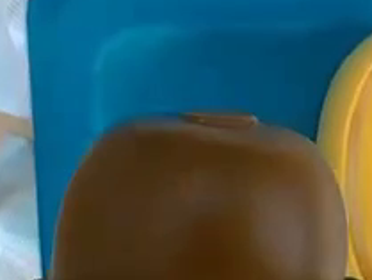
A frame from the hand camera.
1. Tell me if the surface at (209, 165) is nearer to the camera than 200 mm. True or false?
True.
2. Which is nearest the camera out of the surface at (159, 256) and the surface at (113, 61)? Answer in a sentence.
When the surface at (159, 256) and the surface at (113, 61) are compared by distance to the camera, the closer is the surface at (159, 256).
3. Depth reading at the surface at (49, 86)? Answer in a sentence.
The distance from the camera to the surface at (49, 86) comes out to 147 mm.
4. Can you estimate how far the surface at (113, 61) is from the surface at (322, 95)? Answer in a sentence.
A straight line from the surface at (322, 95) to the surface at (113, 61) would be 77 mm long.
